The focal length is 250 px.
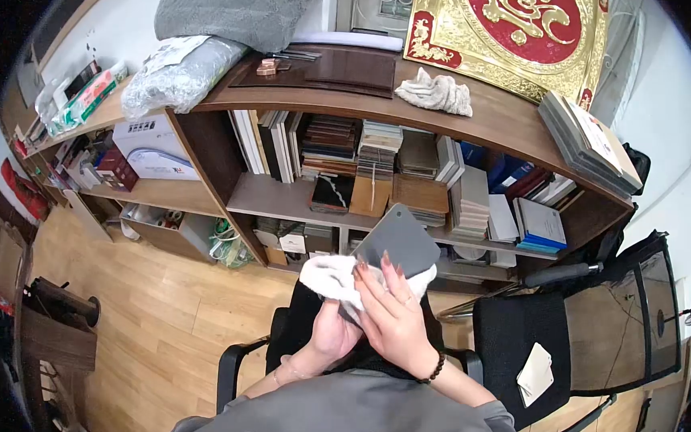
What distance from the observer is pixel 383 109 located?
353 millimetres

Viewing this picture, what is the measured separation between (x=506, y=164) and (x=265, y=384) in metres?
0.81

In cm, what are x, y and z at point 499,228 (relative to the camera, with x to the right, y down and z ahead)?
(45.7, 3.0, 63.3)

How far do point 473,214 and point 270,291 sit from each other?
902 mm

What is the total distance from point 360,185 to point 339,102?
10.78 inches

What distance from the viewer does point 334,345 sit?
0.28 meters

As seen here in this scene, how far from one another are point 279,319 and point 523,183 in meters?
0.85

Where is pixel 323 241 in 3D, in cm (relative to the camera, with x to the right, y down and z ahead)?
(-8.4, 9.4, 91.5)

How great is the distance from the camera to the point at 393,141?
606 millimetres

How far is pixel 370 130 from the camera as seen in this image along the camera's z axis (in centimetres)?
58.8

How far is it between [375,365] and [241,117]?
61.7 cm

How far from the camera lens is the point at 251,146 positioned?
2.089 feet

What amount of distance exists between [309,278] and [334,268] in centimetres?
2.9

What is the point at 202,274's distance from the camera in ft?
3.60

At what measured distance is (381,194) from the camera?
2.038 ft

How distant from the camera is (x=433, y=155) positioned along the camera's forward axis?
26.63 inches

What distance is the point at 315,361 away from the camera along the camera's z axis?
273 millimetres

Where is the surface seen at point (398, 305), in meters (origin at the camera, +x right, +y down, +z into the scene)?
(0.062, 0.104, 0.271)
